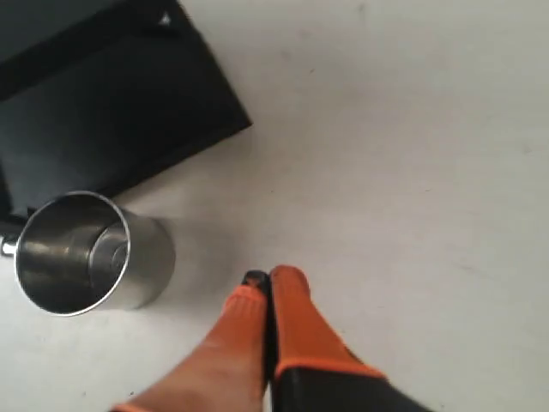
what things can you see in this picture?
a metal mug, a flat black object and the gripper's orange and black fingers on a pale surface.
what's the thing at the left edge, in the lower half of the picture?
a shiny metal mug
the depth at pixel [433, 114]? In cm, please. Number only.
34.9
Now find how far pixel [305, 333] is from pixel [70, 92]. In cm, please. Number only.
40.9
Say how far pixel [306, 59] is from the mug located at [86, 252]. In cm, please. Number only.
25.8
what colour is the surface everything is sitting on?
off-white
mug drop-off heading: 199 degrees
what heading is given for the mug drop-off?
199 degrees
Less than 20 cm between the lens and the mug located at [86, 252]?
no
